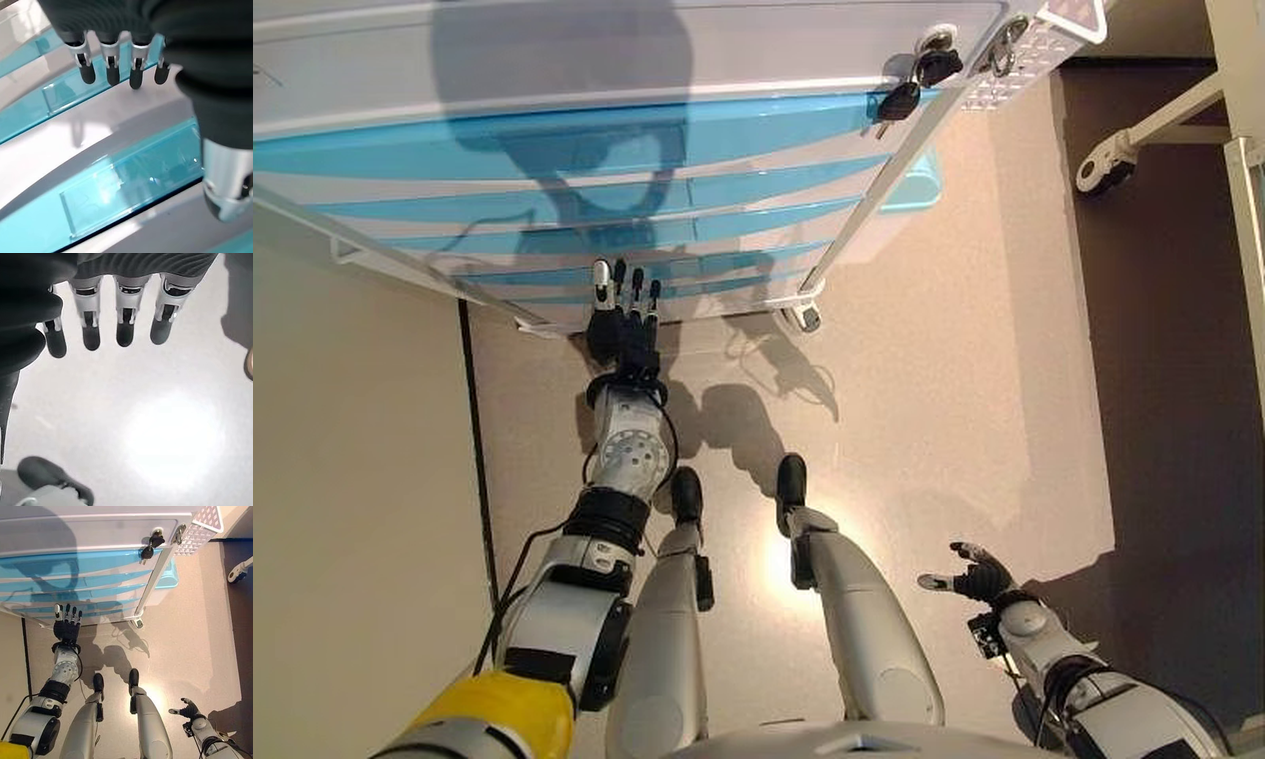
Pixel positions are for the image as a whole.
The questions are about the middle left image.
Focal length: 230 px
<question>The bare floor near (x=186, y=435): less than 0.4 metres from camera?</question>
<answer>No</answer>
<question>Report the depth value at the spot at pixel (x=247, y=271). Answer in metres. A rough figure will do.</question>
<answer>Around 0.67 metres.</answer>
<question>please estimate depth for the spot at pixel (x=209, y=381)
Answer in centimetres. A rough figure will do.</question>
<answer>About 62 centimetres.</answer>
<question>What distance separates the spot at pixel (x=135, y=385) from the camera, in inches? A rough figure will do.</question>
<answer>Depth: 23 inches.</answer>
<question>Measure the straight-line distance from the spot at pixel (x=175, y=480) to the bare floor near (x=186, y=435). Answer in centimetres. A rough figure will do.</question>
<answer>Approximately 11 centimetres.</answer>
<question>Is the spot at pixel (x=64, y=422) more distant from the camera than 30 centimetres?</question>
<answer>Yes</answer>
